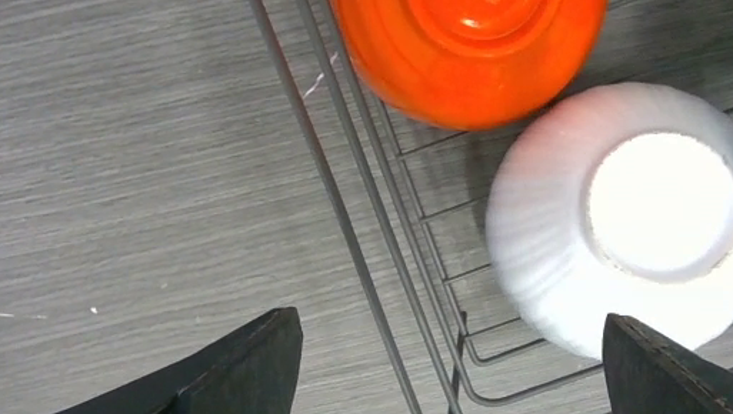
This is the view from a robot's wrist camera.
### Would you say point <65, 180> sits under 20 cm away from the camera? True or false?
false

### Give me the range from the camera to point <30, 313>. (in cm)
Maybe 32.1 cm.

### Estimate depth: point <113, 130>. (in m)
0.300 m.

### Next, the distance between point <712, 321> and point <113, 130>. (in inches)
I get 10.5 in.

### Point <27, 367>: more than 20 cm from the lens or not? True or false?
true

